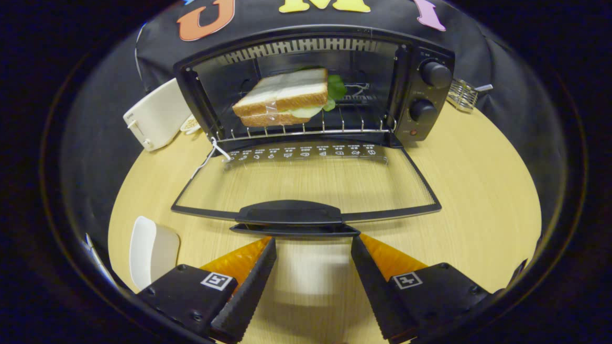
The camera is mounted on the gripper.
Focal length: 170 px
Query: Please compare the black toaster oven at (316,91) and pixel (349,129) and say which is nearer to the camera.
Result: The black toaster oven at (316,91)
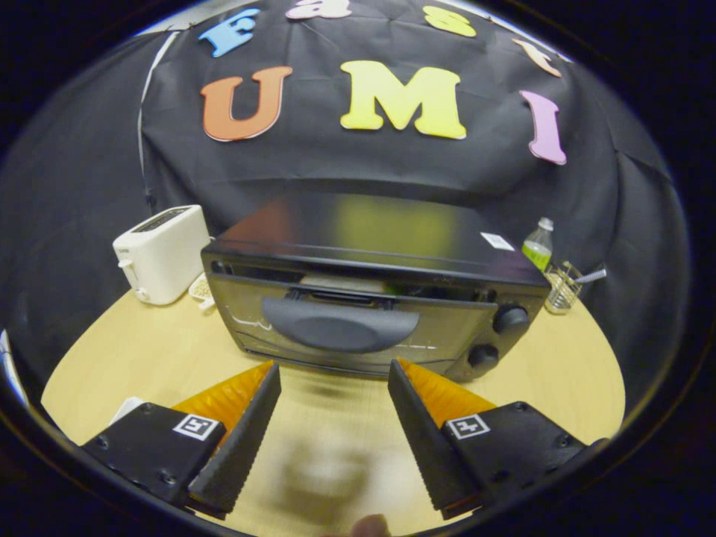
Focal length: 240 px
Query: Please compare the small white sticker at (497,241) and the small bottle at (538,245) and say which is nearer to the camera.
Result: The small white sticker
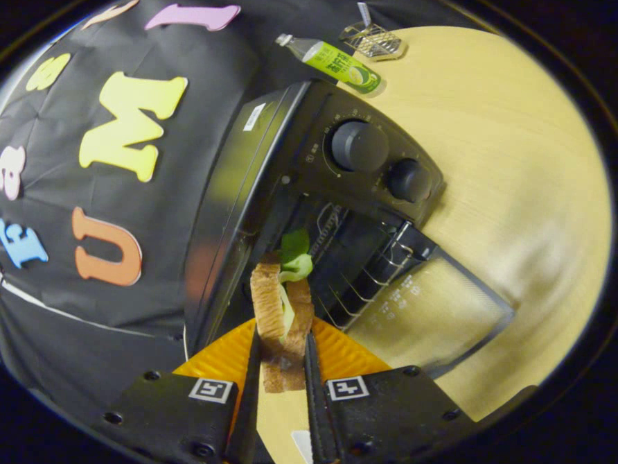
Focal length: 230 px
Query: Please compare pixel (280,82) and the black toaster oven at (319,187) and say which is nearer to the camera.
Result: The black toaster oven at (319,187)
